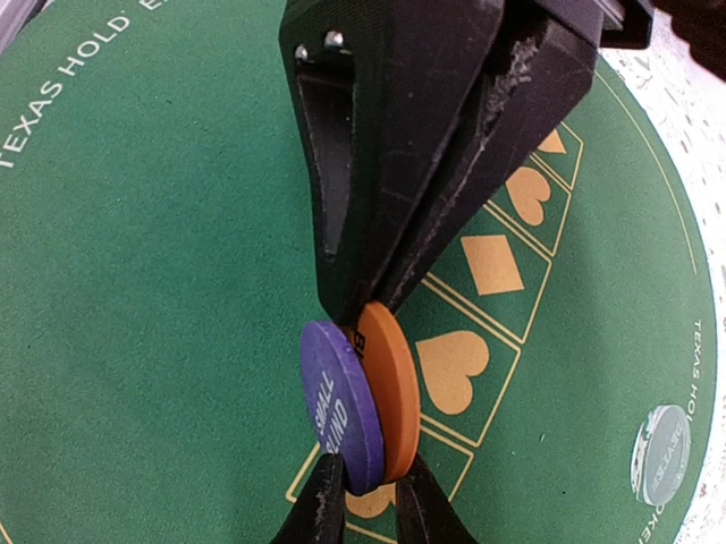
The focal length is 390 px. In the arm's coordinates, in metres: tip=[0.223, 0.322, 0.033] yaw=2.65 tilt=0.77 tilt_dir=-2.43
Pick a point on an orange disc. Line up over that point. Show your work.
Orange disc: at (379, 342)
Going straight down, the gripper lands at: (369, 467)
Error right in the image ≈ -0.005 m (as if seen from straight overhead; perspective puts the point's pixel right of the landing spot)
Error up in the image ≈ 0.033 m
Image right, in the arm's axes = (cos(yaw), sin(yaw)) = (cos(2.65), sin(2.65)) = (-0.882, 0.472)
Image up, in the arm's axes = (-sin(yaw), cos(yaw)) = (-0.472, -0.882)
Move = error right × image right + error up × image up = -0.005 × (-0.882, 0.472) + 0.033 × (-0.472, -0.882) = (-0.011, -0.031) m
Target = tip + move = (0.223, 0.322) + (-0.011, -0.031) = (0.212, 0.291) m
Length of the move = √((-0.011)² + (-0.031)²) = 0.033 m
Lined up before moving (within 0.02 m)? 0.033 ≥ 0.02, so no
